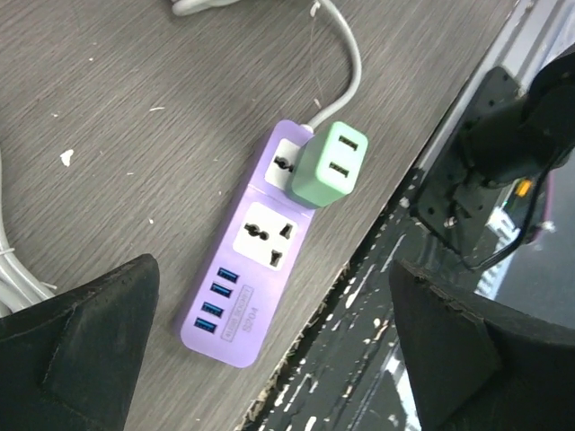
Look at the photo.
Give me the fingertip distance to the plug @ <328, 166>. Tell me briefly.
The gap between the jaw tips and the plug @ <328, 166> is about 8.5 cm.
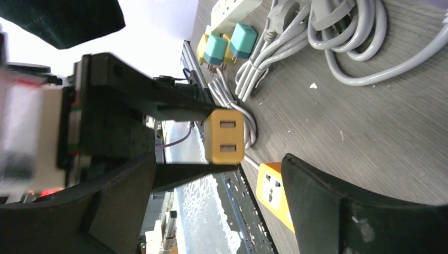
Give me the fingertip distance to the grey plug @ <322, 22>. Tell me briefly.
The gap between the jaw tips and the grey plug @ <322, 22> is about 13.9 cm.
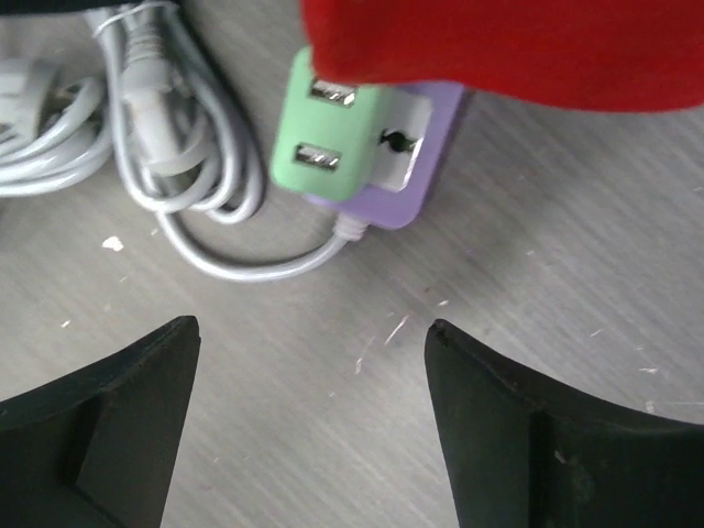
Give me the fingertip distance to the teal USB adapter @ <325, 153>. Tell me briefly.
The gap between the jaw tips and the teal USB adapter @ <325, 153> is about 5.4 cm.
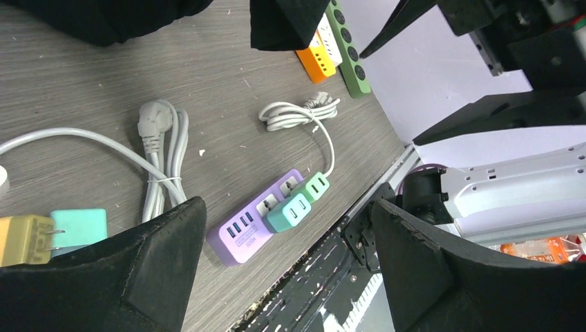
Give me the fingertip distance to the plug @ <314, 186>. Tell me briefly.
The gap between the jaw tips and the plug @ <314, 186> is about 23.0 cm.
